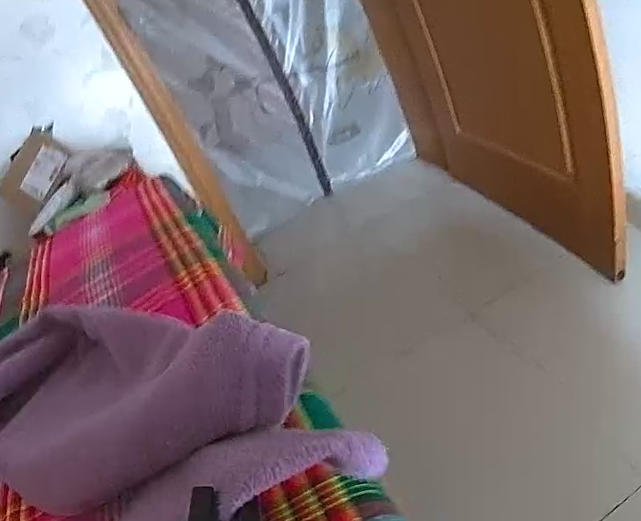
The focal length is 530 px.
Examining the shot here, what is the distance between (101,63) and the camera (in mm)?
1324

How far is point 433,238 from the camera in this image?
1.616 metres

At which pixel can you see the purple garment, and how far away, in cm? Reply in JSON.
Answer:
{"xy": [145, 395], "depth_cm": 18.4}

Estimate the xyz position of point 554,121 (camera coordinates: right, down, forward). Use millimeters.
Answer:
(581, -359, 1182)

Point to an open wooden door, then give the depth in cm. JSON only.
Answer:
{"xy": [488, 19], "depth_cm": 120.1}

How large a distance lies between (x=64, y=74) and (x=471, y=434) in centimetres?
135.8

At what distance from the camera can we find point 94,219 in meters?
0.562

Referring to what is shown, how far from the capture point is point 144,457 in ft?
0.582

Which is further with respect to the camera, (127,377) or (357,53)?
(357,53)

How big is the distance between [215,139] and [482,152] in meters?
0.892

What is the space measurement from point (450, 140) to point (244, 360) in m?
1.717

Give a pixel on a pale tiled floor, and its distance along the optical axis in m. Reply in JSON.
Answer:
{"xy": [572, 403], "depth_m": 0.977}

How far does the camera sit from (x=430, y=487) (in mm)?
931

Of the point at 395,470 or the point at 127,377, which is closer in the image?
the point at 127,377

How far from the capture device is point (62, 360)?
277mm

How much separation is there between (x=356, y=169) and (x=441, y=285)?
2.584 feet

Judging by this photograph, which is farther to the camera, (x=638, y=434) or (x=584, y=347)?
(x=584, y=347)

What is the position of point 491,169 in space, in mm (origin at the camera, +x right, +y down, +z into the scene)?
(542, -299, 1588)

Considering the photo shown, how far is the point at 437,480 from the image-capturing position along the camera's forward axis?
36.98 inches

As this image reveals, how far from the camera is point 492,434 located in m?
0.985

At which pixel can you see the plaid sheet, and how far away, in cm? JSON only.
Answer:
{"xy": [127, 249], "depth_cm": 44.4}
